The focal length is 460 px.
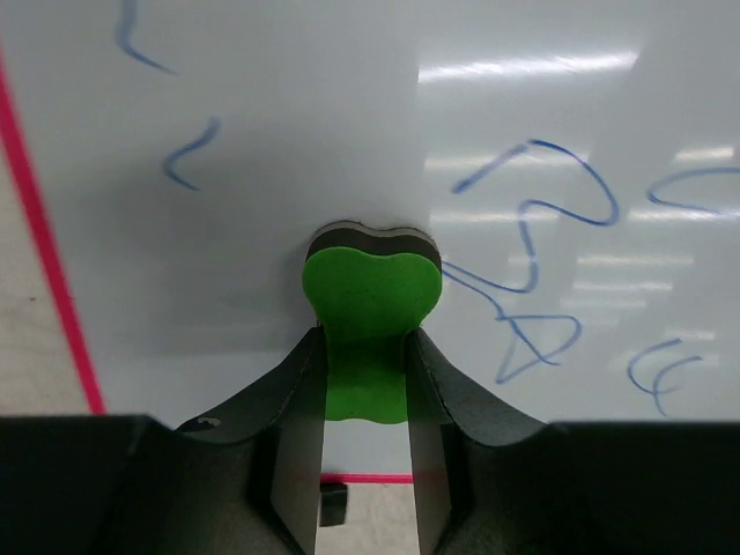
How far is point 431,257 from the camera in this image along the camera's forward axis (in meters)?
0.13

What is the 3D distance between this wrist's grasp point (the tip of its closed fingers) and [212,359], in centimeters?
5.6

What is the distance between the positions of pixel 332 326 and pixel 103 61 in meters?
0.09

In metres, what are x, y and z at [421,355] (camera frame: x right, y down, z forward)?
(0.012, 0.018, 0.115)

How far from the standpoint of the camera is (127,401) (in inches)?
6.54

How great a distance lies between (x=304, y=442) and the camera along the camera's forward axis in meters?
0.09

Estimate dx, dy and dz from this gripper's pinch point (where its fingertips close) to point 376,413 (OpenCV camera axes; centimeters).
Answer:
(0.3, 2.7, 0.7)

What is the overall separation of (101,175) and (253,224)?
4.2 centimetres

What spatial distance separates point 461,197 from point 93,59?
3.92 inches

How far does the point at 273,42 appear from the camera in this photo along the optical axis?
10.8 centimetres

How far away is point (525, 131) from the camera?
0.400ft

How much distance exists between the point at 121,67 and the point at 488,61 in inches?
3.52

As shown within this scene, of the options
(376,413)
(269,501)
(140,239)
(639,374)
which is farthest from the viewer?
(639,374)

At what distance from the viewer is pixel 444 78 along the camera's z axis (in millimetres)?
114

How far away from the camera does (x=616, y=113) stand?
0.398 feet

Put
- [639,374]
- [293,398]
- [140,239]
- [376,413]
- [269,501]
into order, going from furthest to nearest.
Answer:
[639,374]
[376,413]
[140,239]
[293,398]
[269,501]

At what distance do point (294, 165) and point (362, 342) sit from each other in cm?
5.6

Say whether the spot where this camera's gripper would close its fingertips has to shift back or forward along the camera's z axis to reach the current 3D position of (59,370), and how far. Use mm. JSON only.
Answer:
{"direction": "forward", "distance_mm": 26}

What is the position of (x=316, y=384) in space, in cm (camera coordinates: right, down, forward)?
(-1.4, 2.5, 11.4)

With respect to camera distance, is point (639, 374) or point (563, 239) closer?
point (563, 239)

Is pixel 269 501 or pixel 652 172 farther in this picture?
pixel 652 172

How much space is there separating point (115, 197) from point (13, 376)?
0.348 feet

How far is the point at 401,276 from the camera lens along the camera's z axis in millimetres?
131

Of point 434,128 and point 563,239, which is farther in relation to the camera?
point 563,239

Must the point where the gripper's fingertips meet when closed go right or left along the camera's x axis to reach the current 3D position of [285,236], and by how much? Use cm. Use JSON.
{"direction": "left", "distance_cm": 2.5}

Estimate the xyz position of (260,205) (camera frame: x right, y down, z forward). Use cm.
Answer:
(-3.2, -2.3, 13.1)

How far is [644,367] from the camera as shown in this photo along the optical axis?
0.624 ft
